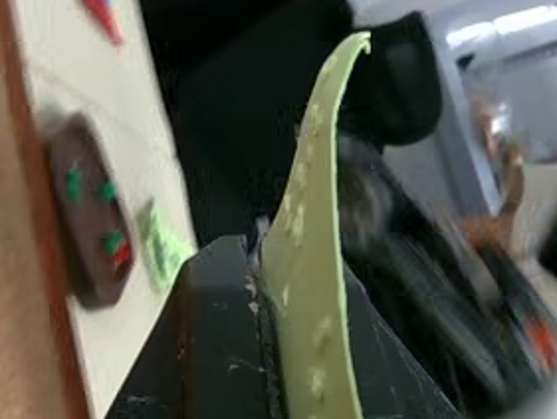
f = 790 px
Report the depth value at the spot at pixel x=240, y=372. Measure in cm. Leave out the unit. 6.8
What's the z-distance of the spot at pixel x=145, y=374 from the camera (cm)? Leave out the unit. 7.0
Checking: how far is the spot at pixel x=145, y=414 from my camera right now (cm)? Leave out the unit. 6.6
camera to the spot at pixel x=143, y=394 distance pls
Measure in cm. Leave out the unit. 6.7
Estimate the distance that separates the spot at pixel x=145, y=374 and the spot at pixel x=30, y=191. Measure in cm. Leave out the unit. 25.5
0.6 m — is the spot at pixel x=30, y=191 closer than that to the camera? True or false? true
